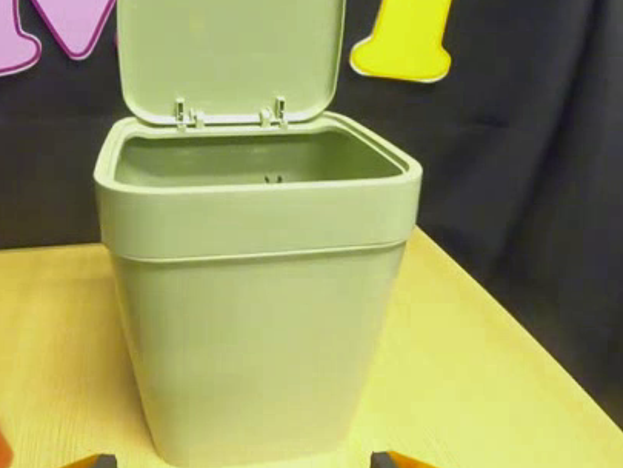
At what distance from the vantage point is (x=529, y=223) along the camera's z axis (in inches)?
35.63

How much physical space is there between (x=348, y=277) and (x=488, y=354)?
34.7 centimetres

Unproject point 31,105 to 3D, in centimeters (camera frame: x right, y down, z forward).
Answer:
(-34.7, -19.2, 53.8)

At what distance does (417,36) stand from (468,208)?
0.379 meters

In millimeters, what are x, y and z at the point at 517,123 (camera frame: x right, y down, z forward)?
(359, -214, 785)

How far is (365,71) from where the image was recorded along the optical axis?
65.9 centimetres

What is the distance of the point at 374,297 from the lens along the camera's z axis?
0.330 metres

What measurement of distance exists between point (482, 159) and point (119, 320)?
0.645 m

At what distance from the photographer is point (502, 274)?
975 millimetres

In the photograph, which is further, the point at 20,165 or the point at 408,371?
the point at 20,165

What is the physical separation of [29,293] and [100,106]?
0.306 m

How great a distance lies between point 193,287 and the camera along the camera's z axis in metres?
0.284

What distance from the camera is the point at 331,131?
44.1cm

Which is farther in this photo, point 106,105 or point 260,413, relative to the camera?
point 106,105

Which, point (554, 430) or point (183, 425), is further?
point (554, 430)

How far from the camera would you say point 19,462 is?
1.156 ft

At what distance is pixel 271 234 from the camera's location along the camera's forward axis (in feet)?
0.907
